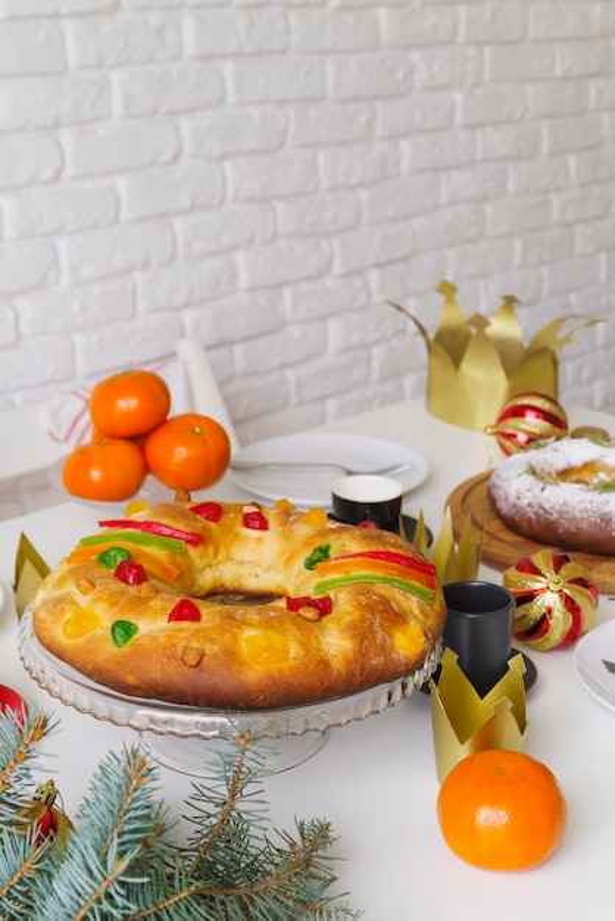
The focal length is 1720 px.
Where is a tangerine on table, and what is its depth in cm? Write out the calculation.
Pixel: (502, 811)
Opposite edges: (440, 790), (564, 830)
Apparent size = √((564 - 440)² + (830 - 790)²) = 130 px
Physical size ≈ 8.1 cm
Depth = focal length × physical size / apparent size = 1720 × 8.1 / 130 = 107.2 cm
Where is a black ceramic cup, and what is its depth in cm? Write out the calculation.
Pixel: (480, 630)
Opposite edges: (474, 581), (487, 692)
Apparent size = √((487 - 474)² + (692 - 581)²) = 112 px
Physical size ≈ 7.9 cm
Depth = focal length × physical size / apparent size = 1720 × 7.9 / 112 = 121.3 cm
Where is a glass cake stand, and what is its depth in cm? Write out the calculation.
Pixel: (212, 726)
Opposite edges: (36, 681), (418, 687)
Apparent size = √((418 - 36)² + (687 - 681)²) = 382 px
Physical size ≈ 24.9 cm
Depth = focal length × physical size / apparent size = 1720 × 24.9 / 382 = 112.1 cm
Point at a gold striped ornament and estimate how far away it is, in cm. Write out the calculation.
Pixel: (550, 599)
Opposite edges: (542, 550), (559, 646)
Apparent size = √((559 - 542)² + (646 - 550)²) = 97 px
Physical size ≈ 7.4 cm
Depth = focal length × physical size / apparent size = 1720 × 7.4 / 97 = 131.2 cm
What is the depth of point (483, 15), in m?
2.51
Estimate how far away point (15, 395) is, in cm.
215.9
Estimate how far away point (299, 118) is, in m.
2.33
